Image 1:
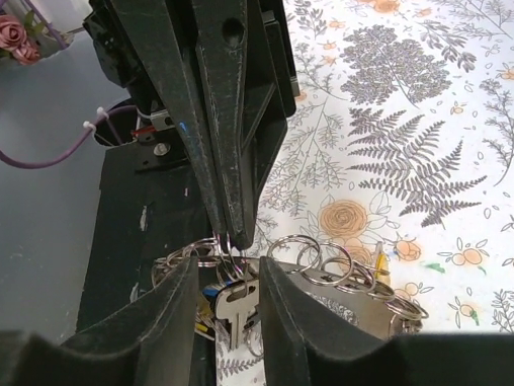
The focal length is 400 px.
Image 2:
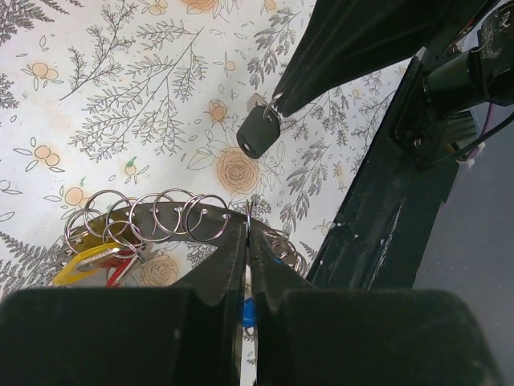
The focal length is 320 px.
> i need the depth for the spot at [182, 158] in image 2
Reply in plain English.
Estimated at 0.257 m.
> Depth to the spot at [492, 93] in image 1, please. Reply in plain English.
Looks like 0.391 m.
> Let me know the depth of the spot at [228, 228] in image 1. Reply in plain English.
0.150 m from the camera.
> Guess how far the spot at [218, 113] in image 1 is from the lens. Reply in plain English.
Depth: 0.149 m.
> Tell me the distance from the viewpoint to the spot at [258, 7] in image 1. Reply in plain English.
The spot at [258, 7] in image 1 sits about 0.162 m away.
